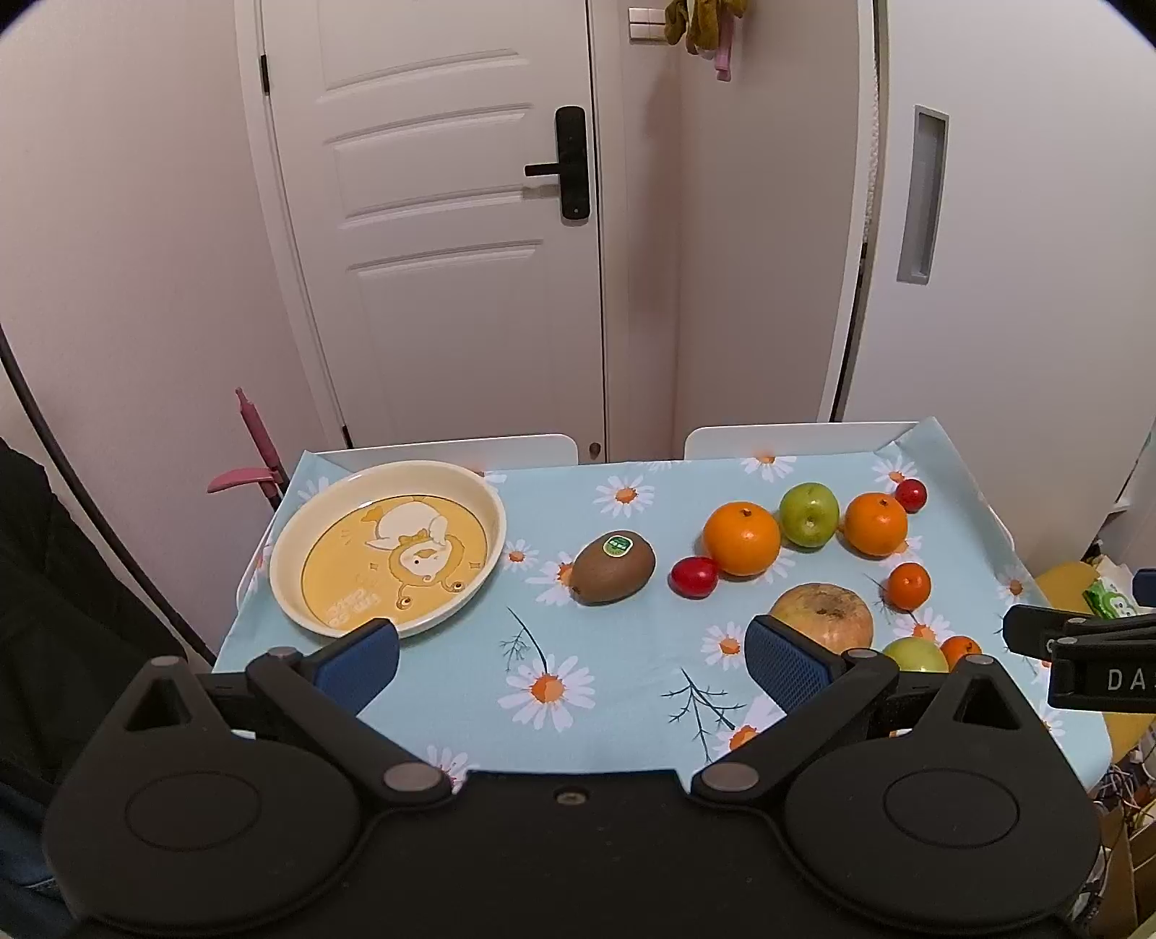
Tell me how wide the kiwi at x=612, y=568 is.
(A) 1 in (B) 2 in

(B)

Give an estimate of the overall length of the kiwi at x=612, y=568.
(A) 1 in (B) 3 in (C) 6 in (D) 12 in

(B)

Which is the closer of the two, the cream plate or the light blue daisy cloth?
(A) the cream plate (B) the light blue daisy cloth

(B)

